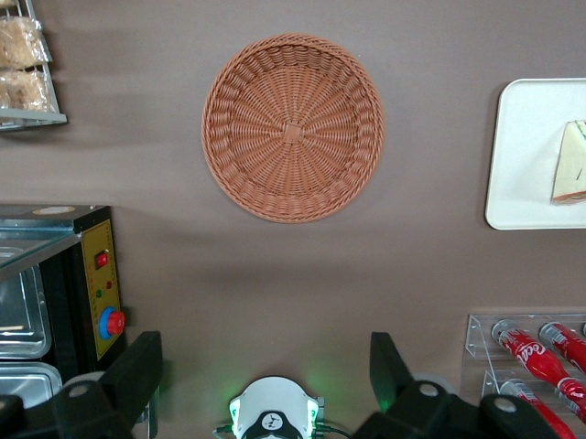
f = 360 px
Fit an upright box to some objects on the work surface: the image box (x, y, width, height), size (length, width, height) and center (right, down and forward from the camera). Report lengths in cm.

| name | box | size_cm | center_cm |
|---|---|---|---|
| round wicker basket | [201, 34, 183, 189] | [28.7, 28.4, 5.7] | [0.0, -14.3, 59.8] |

